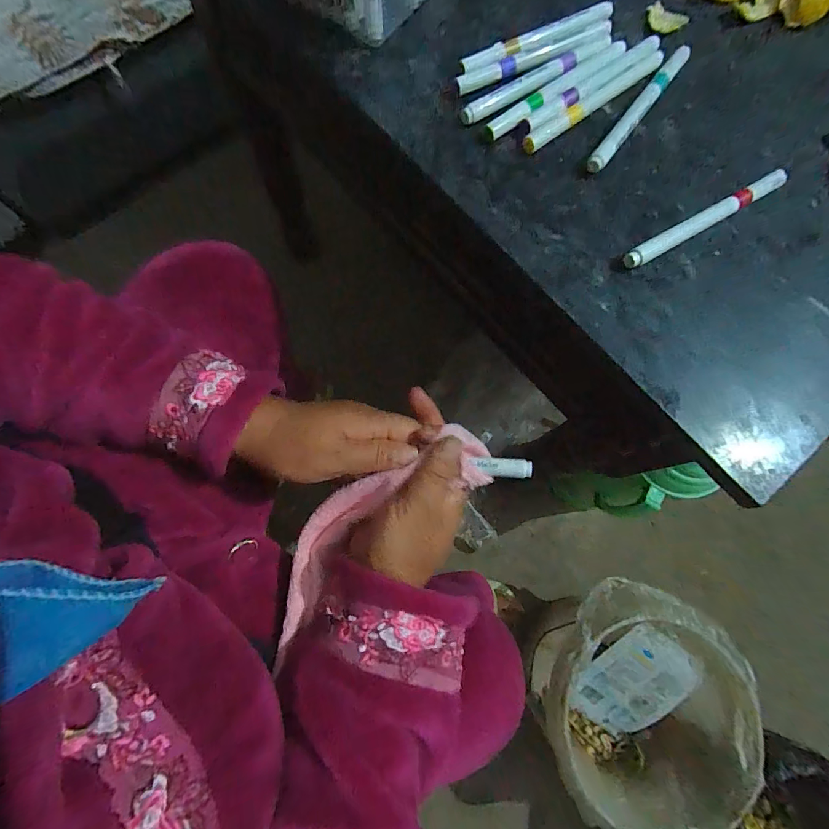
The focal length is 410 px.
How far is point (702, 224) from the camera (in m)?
0.28
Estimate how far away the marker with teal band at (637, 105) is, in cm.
30.4
